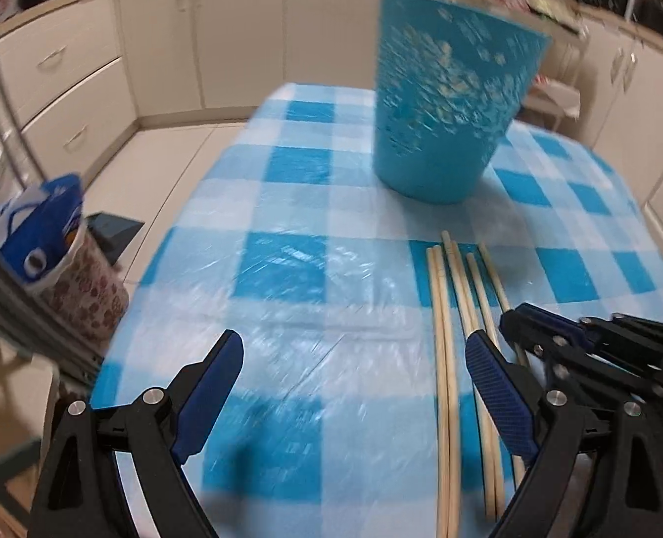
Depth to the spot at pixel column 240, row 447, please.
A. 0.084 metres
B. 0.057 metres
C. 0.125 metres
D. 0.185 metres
C. 0.125 metres
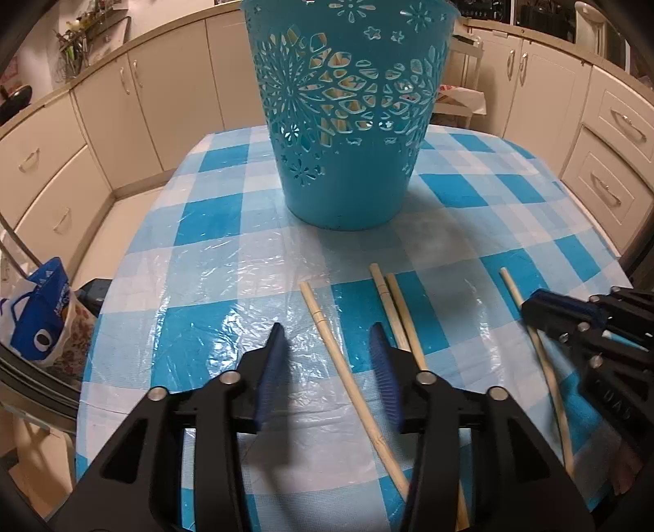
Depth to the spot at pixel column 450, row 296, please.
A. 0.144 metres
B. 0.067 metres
A. 0.144 metres
